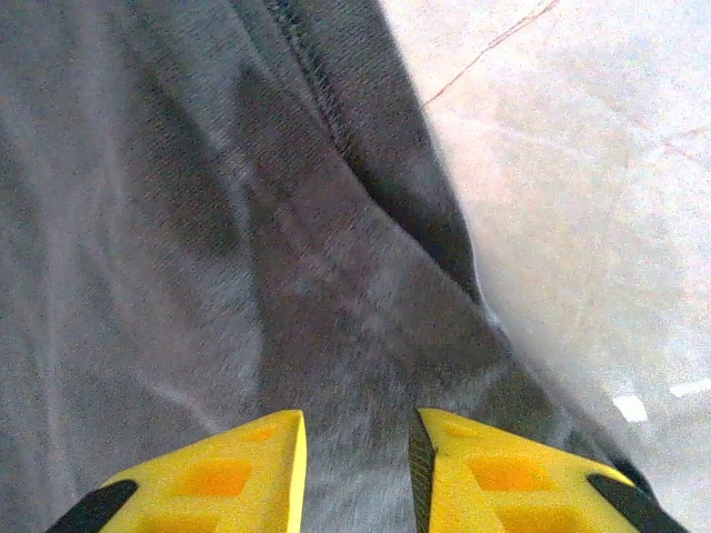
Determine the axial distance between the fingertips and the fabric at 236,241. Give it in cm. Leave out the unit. 5
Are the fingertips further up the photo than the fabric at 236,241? no
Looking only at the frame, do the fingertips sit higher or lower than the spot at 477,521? higher
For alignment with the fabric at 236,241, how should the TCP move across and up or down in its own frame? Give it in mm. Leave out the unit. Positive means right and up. (-34, 24)
